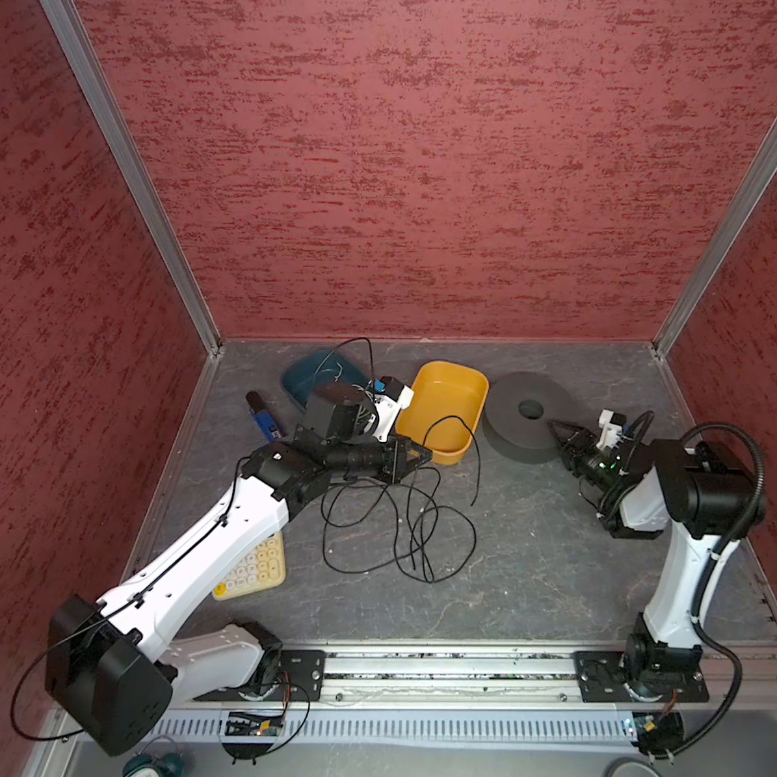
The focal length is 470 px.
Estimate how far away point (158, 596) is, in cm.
42.5
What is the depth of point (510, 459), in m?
1.009
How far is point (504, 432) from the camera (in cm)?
98.8
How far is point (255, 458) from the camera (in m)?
0.547
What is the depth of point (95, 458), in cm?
83.8
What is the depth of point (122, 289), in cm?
90.0
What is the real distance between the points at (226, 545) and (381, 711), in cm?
45.6
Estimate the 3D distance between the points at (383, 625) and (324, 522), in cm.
21.7
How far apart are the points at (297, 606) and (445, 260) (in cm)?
76.4
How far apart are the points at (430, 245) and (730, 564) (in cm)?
78.6
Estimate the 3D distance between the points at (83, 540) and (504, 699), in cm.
74.3
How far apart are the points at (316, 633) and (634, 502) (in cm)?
57.3
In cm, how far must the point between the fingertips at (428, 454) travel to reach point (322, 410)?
22.8
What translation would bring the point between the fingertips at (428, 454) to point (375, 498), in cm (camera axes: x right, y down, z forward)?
-10.3, 12.2, 22.3
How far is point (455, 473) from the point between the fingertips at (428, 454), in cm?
27.6
